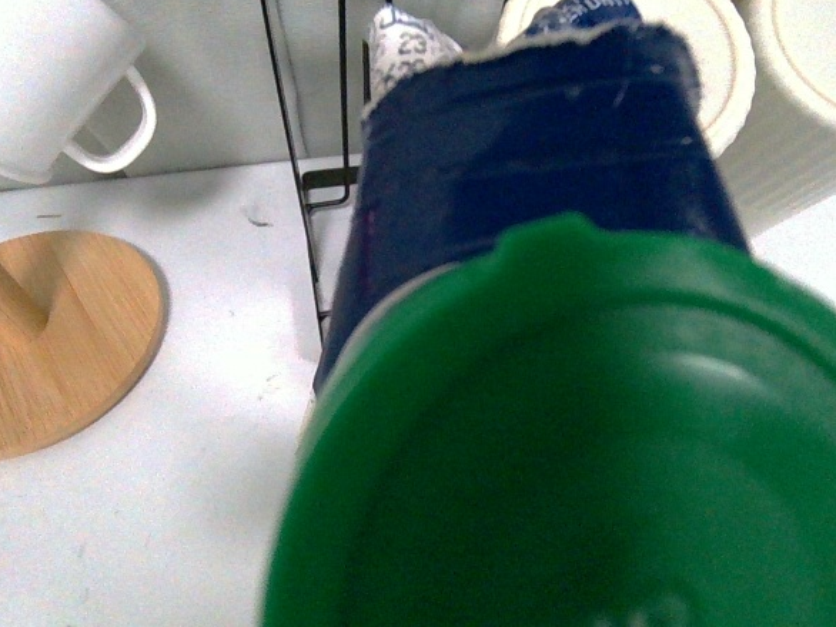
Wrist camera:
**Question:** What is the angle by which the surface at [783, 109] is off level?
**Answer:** about 87 deg

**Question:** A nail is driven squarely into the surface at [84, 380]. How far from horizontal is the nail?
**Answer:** about 86 deg

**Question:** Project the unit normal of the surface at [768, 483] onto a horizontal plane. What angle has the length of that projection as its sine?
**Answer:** about 20 deg

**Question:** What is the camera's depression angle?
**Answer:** about 54 deg

